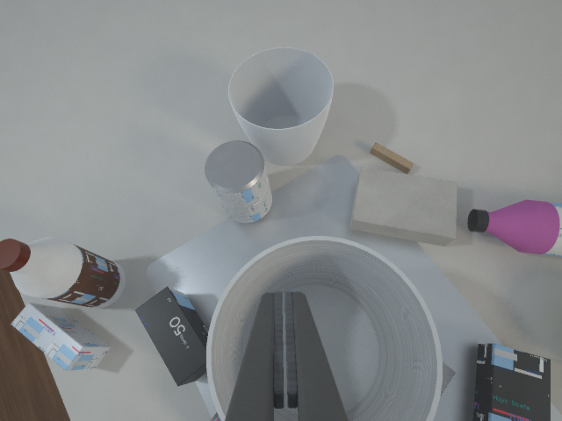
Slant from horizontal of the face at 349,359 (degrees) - 0°
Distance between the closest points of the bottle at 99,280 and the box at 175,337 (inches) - 2.5 in
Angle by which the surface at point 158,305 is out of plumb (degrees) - 90°
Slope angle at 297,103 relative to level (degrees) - 78°
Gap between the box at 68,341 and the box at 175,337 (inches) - 2.7 in
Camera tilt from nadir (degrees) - 23°
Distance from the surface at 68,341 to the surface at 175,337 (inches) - 5.1 in
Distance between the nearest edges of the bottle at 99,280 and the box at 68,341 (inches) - 0.9 in
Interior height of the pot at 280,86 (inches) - 4.7 in
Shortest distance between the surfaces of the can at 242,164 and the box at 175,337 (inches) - 4.8 in
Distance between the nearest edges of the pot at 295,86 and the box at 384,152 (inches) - 3.2 in
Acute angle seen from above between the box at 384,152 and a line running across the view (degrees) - 38°
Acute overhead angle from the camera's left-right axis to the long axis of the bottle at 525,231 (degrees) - 9°
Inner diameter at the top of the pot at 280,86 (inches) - 5.3 in
